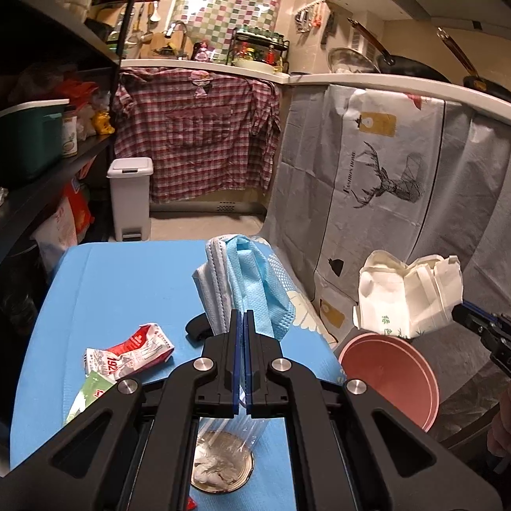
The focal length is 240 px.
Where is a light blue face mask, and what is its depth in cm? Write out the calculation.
Position in the image: (237, 277)
Endpoints: (203, 305), (277, 277)
Size in the image = √((277 − 203)² + (305 − 277)²) = 79 px
Actual size ≈ 5.1 cm
Depth = focal length × actual size / size in the image = 240 × 5.1 / 79 = 15.5 cm
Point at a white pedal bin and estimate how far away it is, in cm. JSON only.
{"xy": [127, 174], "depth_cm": 82.8}
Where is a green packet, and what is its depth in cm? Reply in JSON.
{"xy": [95, 385], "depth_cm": 19.1}
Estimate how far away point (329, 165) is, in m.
0.710
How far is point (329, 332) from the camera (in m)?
0.781
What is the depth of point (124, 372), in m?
0.229
